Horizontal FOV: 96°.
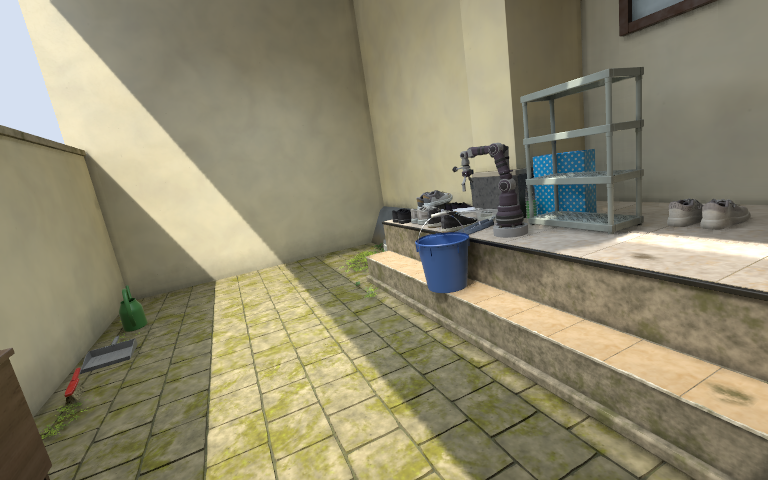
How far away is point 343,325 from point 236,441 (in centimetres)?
89.8

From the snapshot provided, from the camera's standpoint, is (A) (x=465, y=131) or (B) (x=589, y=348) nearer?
(B) (x=589, y=348)

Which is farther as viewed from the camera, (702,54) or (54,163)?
(54,163)

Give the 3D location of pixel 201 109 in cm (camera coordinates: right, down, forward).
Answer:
(-175.2, -125.3, 336.7)

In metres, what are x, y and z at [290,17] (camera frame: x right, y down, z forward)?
(-0.959, -2.281, 3.596)

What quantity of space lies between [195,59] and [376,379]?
3.392m

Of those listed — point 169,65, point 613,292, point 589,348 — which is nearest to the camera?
point 589,348

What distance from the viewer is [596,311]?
1289 mm

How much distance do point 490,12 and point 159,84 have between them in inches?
114.77

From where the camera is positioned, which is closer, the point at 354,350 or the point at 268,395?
the point at 268,395

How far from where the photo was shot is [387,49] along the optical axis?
341.0 centimetres

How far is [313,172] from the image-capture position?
3.889m

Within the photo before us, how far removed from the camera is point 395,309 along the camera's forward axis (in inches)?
86.54

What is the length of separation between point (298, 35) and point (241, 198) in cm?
179.6

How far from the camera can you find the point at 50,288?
79.24 inches

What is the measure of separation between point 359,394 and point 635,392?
93.7 centimetres

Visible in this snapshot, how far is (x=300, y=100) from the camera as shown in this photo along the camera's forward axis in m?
3.737

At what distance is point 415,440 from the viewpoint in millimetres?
1141

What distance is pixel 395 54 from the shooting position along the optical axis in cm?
329.9

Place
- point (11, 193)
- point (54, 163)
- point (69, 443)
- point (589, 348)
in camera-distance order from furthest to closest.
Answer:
point (54, 163), point (11, 193), point (69, 443), point (589, 348)

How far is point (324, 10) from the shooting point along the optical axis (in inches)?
146.70

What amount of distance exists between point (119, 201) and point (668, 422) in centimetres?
397.1

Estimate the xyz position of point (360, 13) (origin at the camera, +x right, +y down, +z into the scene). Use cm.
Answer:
(-25.1, -242.1, 374.8)
